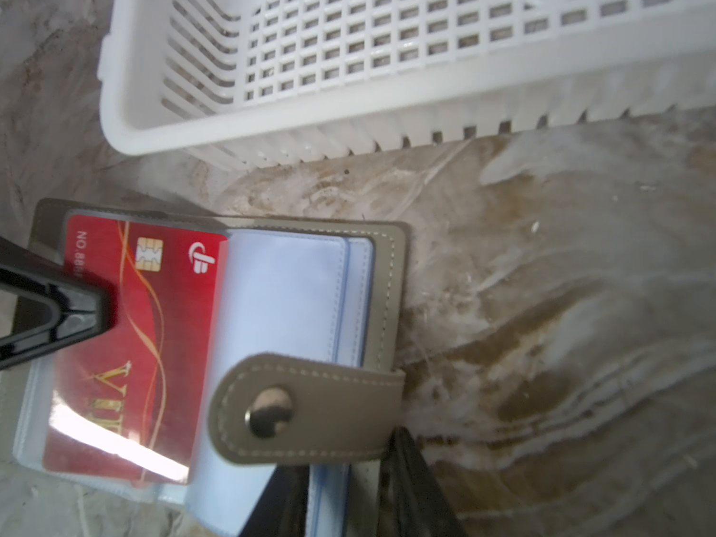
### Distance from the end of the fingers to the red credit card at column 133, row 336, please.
0.087 metres

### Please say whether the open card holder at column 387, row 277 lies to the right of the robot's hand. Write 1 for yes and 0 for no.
1

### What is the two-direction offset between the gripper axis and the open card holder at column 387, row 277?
right by 0.011 metres and up by 0.038 metres

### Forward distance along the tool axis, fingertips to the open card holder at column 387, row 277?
0.029 metres

